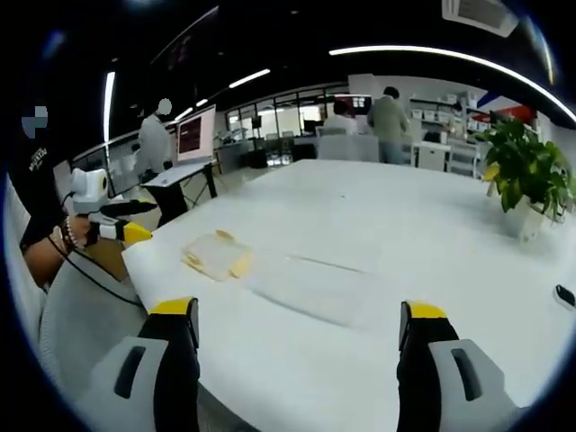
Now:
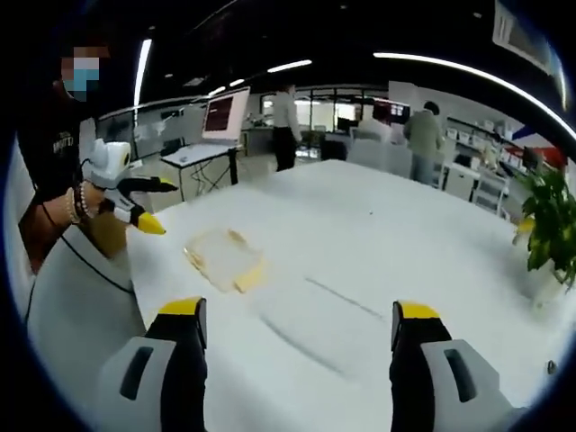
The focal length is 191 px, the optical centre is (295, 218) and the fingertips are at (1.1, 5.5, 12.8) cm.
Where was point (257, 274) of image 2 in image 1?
[249, 261]
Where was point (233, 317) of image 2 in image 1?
[233, 299]
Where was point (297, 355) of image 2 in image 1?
[300, 317]
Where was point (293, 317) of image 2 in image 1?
[288, 288]
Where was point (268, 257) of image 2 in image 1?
[257, 247]
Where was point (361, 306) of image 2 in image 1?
[351, 269]
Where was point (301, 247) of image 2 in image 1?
[284, 234]
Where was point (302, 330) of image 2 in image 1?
[299, 297]
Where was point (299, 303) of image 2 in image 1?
[291, 277]
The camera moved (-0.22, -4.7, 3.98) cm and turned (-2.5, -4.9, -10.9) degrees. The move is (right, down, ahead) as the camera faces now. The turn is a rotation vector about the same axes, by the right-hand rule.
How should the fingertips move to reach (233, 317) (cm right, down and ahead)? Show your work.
In image 1: (233, 299)
Lens distortion: too large to triangulate
Depth: about 24.0 cm
Right of the camera: about -9.0 cm
Down from the camera: about 14.3 cm
Offset = (right, down, depth) - fingertips = (-9.0, 14.3, 24.0) - (1.1, 5.5, 12.8) = (-10.1, 8.8, 11.2) cm
If I closed now, would that point be between the fingertips? no
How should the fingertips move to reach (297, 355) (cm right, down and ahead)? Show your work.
In image 1: (300, 317)
Lens distortion: too large to triangulate
Depth: about 19.5 cm
Right of the camera: about 0.2 cm
Down from the camera: about 17.1 cm
Offset = (right, down, depth) - fingertips = (0.2, 17.1, 19.5) - (1.1, 5.5, 12.8) = (-0.9, 11.6, 6.7) cm
If I closed now, would that point be between the fingertips? no
